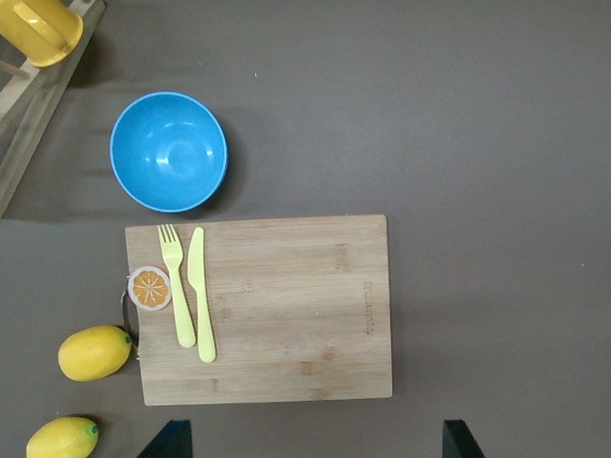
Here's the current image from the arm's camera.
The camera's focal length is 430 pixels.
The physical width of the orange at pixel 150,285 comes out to 55 mm.
